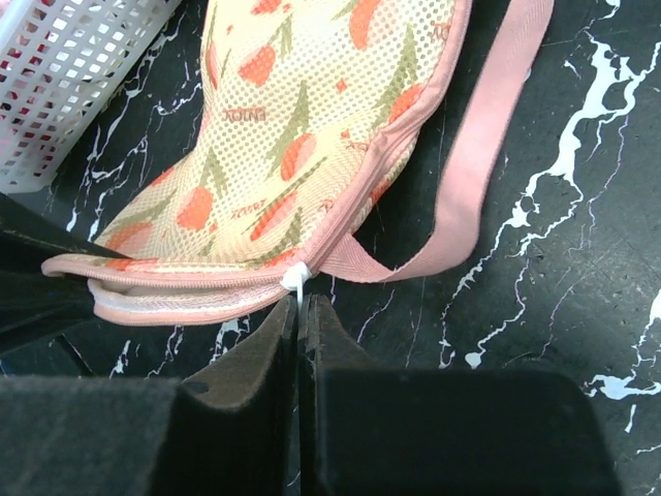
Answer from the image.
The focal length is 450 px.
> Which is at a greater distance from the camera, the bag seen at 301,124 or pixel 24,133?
pixel 24,133
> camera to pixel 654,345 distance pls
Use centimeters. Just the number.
17.5
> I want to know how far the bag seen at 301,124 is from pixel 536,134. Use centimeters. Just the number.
11.3
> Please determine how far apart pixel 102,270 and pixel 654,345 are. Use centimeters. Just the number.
21.9
